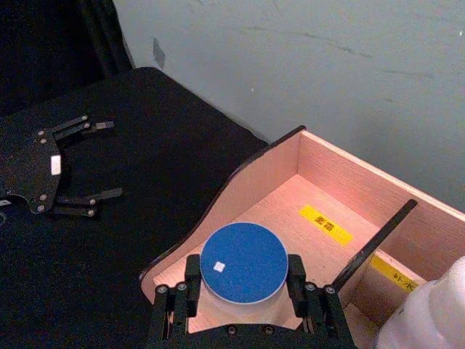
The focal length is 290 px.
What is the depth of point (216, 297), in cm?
14.5
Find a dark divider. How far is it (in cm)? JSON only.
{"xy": [374, 243], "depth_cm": 18.0}
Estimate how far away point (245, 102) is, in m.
0.470
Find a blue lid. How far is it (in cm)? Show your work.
Location: (243, 262)
Edges: (200, 262), (287, 262)
Size in the image = 287 - 200 = 87 px
Real size ~ 4.6 cm
Distance from the camera = focal length * real size / size in the image = 290 * 4.6 / 87 = 15.3 cm
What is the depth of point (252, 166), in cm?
23.8
